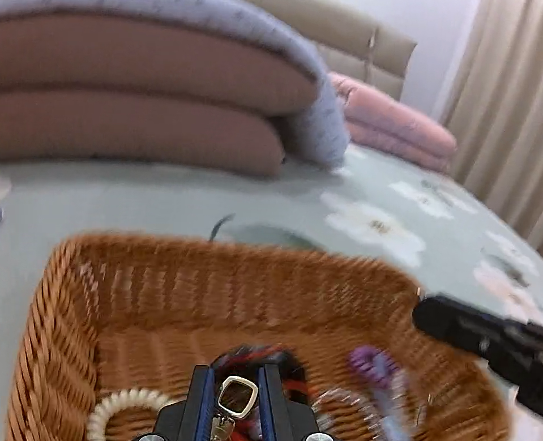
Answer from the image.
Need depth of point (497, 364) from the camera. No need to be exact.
Point (497, 364) appears at a camera distance of 4 inches.
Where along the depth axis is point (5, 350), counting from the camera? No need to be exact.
The depth of point (5, 350) is 7 inches.
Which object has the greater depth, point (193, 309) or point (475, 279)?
When point (193, 309) and point (475, 279) are compared by camera distance, the farther is point (475, 279).
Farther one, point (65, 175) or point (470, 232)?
Of point (65, 175) and point (470, 232), the one farther from the camera is point (470, 232).
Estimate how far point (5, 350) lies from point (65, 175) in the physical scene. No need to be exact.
The actual distance between point (65, 175) and point (5, 350) is close to 11 inches.
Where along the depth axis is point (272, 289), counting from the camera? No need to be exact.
From where the picture was taken, point (272, 289) is about 10 inches away.
